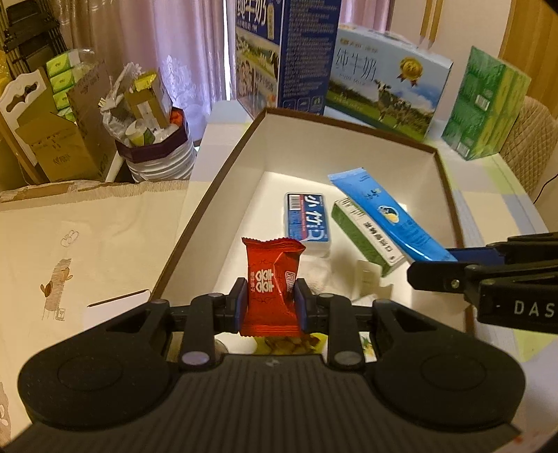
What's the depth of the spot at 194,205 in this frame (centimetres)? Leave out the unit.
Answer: 36.5
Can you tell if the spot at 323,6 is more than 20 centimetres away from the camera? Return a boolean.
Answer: true
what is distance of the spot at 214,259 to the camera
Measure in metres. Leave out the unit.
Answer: 0.273
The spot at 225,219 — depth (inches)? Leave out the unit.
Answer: 11.2
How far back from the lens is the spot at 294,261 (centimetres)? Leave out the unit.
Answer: 15.4
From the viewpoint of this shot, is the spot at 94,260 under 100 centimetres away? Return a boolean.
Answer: true
